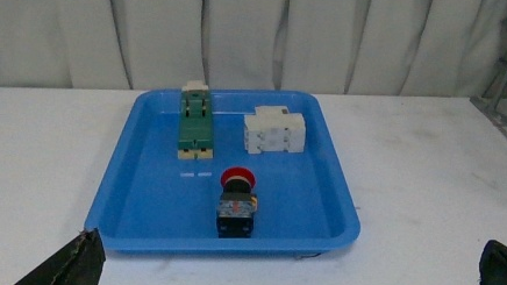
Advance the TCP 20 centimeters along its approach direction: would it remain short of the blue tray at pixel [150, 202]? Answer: yes
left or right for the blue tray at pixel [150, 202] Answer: Left, judging by the image.
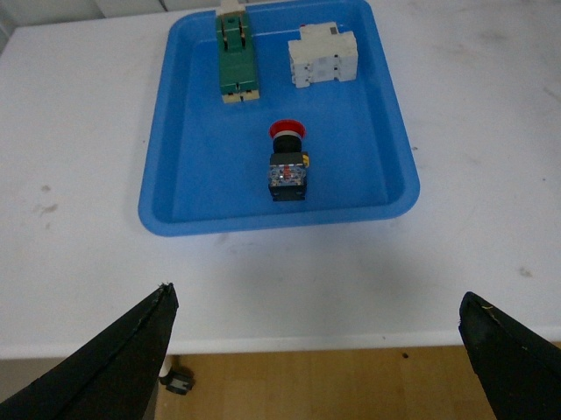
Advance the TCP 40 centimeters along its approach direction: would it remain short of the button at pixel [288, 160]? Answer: no
